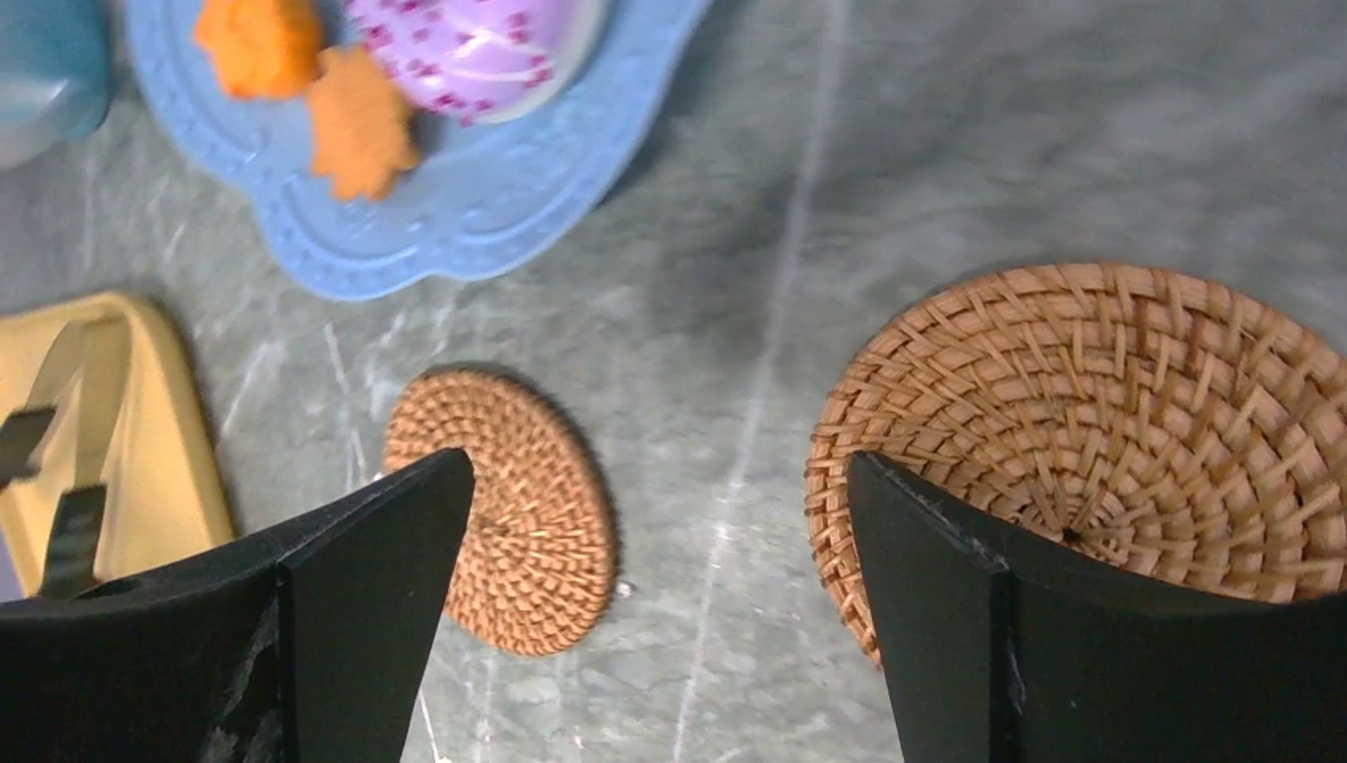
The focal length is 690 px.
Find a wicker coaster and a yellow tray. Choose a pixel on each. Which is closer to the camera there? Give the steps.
Wicker coaster: at (531, 588), depth ≈ 22.1 cm
Yellow tray: at (165, 523), depth ≈ 36.4 cm
Comparison: 22.1 < 36.4
Closer to the camera: wicker coaster
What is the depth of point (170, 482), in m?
0.35
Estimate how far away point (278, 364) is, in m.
0.28
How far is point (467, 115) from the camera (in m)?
0.16
